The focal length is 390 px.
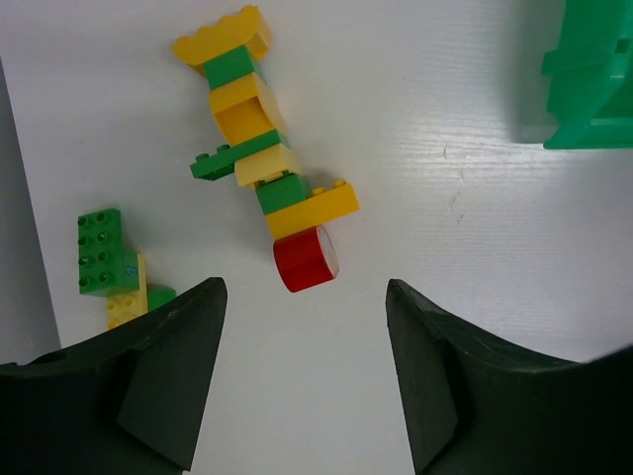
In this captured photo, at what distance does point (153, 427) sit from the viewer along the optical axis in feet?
0.290

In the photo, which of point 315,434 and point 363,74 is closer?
point 363,74

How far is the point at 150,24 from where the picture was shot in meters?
0.276

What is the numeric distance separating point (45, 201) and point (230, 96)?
0.664 ft

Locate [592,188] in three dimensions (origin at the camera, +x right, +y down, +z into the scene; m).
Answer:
(0.211, -0.042, 0.295)

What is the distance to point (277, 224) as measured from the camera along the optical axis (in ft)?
0.873

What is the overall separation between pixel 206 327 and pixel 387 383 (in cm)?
27.1

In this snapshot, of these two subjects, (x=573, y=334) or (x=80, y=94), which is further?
(x=573, y=334)

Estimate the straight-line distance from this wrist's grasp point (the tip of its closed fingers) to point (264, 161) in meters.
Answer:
0.114

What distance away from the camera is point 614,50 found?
19.9 centimetres

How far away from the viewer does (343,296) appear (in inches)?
13.09

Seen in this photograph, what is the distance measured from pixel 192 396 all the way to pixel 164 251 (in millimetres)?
237

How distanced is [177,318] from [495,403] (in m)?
0.079

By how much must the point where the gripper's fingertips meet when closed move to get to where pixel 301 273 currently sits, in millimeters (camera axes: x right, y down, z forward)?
(-6, 4, 105)

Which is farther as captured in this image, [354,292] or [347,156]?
[354,292]

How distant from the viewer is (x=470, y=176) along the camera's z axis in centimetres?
29.7

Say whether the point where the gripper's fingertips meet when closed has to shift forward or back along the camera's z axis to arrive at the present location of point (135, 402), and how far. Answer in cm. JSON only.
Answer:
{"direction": "back", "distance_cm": 7.0}

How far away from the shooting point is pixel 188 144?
0.986ft

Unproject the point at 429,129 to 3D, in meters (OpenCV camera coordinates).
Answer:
(0.083, -0.085, 0.288)

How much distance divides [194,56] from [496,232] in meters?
0.256

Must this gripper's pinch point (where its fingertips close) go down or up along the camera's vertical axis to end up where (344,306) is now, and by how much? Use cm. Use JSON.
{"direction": "down", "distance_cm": 3.9}

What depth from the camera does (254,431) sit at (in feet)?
1.249

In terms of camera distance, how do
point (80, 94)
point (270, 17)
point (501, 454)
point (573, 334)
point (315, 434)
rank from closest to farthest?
point (501, 454), point (270, 17), point (80, 94), point (573, 334), point (315, 434)

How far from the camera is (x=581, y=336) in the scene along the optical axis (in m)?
0.332

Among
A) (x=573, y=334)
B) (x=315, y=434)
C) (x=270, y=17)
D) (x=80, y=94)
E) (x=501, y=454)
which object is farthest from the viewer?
(x=315, y=434)

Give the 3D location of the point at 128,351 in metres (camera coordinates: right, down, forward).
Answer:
(-0.039, 0.022, 0.078)
